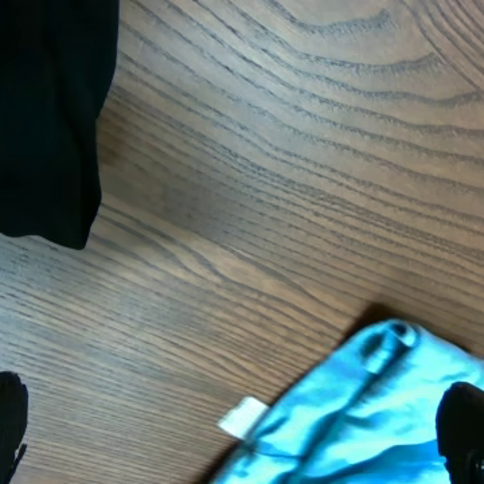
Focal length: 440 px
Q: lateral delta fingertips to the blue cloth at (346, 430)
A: Best guess: 2.5 in to the right.
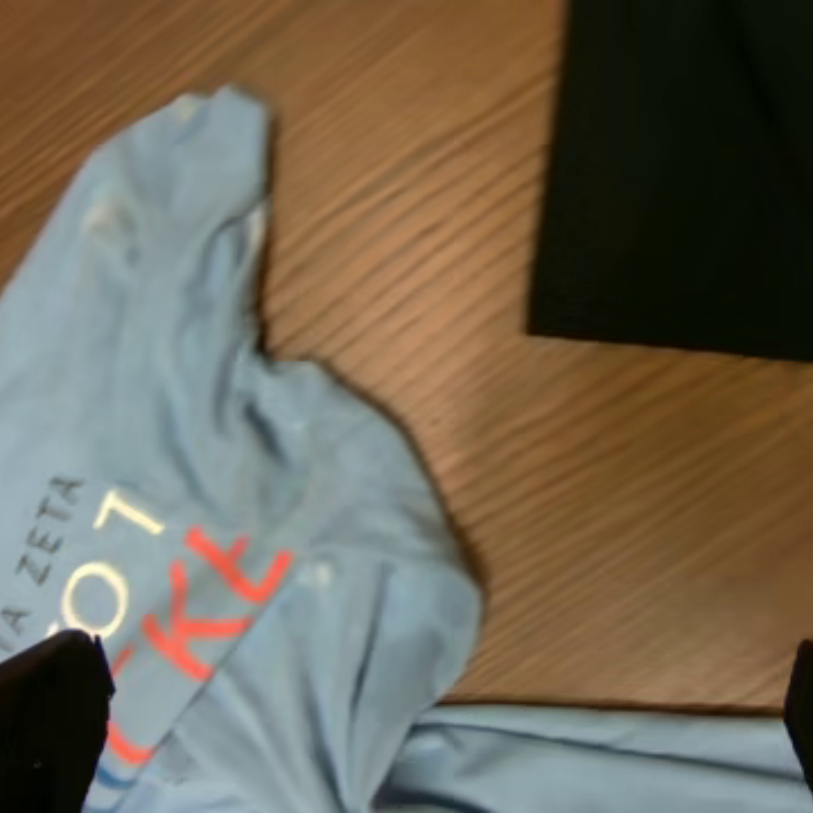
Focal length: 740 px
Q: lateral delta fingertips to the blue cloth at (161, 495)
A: Best guess: 5.5 in to the left.
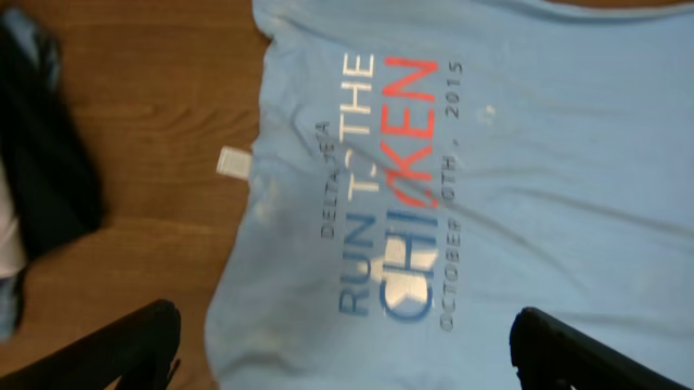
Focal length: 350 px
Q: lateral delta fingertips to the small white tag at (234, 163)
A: Best guess: 4.8 in to the left.
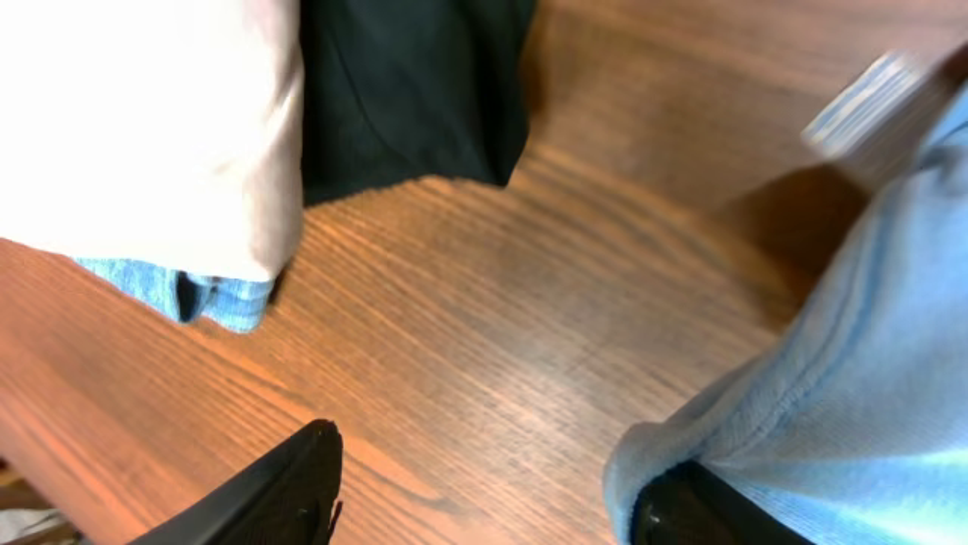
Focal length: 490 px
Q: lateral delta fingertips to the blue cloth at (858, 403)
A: Best guess: 3.8 in to the right.
